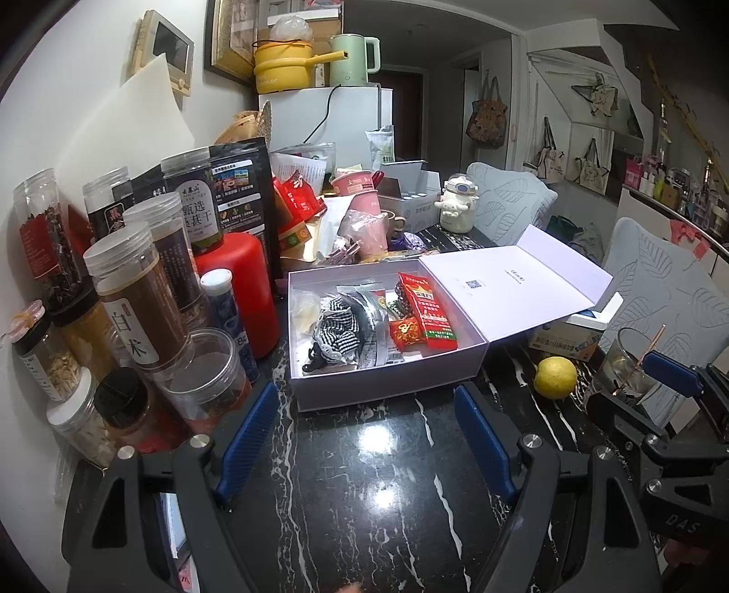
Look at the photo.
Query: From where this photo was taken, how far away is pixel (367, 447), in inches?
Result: Close to 10.3 inches.
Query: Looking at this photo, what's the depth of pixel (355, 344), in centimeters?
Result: The camera is 33.0 centimeters from pixel (355, 344).
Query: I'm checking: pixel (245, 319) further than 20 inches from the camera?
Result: No
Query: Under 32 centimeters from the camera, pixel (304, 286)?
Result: No
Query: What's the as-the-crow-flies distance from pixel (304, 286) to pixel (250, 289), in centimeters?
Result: roughly 14.8 centimeters
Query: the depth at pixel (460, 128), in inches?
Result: It's about 102.5 inches away.
